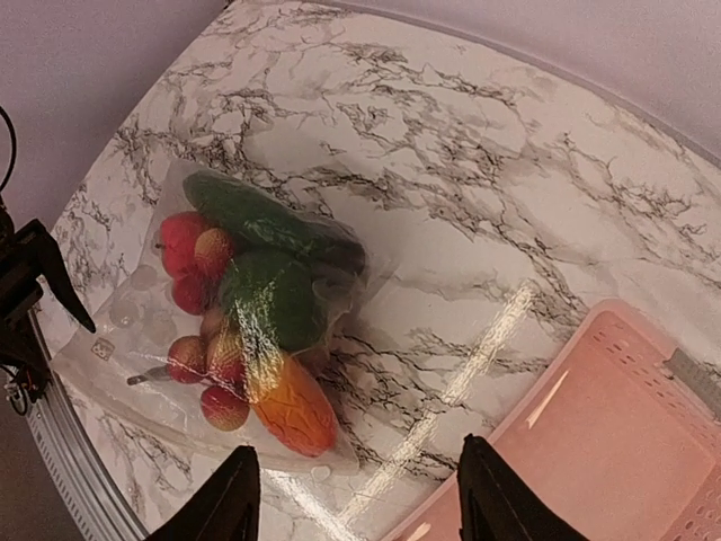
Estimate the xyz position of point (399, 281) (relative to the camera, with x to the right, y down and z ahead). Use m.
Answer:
(0.043, 0.012, 0.344)

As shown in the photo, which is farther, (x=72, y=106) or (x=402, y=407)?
(x=72, y=106)

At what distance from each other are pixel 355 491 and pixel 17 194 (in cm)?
75.9

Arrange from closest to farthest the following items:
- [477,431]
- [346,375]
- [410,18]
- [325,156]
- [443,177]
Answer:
1. [477,431]
2. [346,375]
3. [443,177]
4. [325,156]
5. [410,18]

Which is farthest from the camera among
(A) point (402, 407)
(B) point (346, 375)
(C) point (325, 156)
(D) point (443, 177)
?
(C) point (325, 156)

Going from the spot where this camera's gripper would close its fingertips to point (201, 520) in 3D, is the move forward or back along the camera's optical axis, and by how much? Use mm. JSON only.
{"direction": "back", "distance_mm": 34}

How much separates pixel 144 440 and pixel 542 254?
463 mm

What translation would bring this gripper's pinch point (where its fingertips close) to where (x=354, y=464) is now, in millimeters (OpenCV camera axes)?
(2, 118, 213)

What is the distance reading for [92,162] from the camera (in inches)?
25.23

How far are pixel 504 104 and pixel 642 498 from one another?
0.40m

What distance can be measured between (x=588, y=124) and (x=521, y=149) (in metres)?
0.08

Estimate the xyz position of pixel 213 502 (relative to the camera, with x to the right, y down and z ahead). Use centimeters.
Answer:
(-2.8, 4.8, 6.6)

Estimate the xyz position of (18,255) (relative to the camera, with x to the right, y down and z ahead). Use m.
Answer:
(-0.258, -0.010, 0.225)

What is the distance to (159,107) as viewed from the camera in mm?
562

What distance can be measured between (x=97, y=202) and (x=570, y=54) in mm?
702

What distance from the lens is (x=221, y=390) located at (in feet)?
0.83

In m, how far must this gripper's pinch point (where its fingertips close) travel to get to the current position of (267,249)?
0.20

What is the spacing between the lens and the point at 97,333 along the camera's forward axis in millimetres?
274

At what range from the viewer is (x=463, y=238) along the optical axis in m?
0.34

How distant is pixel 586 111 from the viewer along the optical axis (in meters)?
0.33

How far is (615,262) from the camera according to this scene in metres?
0.29

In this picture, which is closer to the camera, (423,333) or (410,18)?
(423,333)

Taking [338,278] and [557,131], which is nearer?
[338,278]

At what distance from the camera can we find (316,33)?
489 millimetres

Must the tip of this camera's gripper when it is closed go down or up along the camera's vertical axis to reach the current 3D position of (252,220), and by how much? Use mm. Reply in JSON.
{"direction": "up", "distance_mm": 87}

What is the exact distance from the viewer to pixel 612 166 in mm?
308

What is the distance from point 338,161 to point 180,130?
279 millimetres
